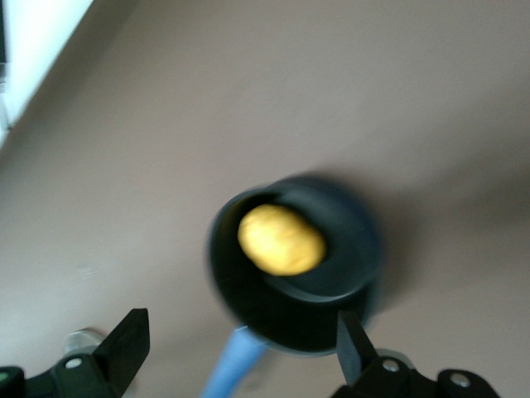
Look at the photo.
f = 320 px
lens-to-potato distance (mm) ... 329
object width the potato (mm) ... 87
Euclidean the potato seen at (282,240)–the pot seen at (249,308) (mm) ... 95
